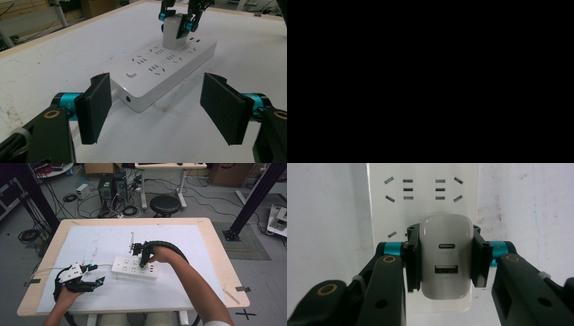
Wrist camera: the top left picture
[request] Based on this photo, what's the distance between the charger seen at (171,33) and the strip seen at (162,71)?
A. 0.077 m
B. 0.044 m
[reply] A
[request] how far apart the point at (221,104) and the point at (162,15)
A. 0.223 m
B. 0.419 m
C. 0.788 m
D. 0.119 m
[reply] A
[request] Guess how far the strip seen at (162,71) is from the lens.
A. 0.108 m
B. 0.217 m
C. 0.308 m
D. 0.153 m
[reply] B
[request] Less than 0.6 m from the camera: is that where the charger seen at (171,33) is?
A. No
B. Yes
[reply] B
[request] How far from the camera would you say the point at (92,123) is?
A. 0.028 m
B. 0.076 m
C. 0.017 m
D. 0.046 m
[reply] B
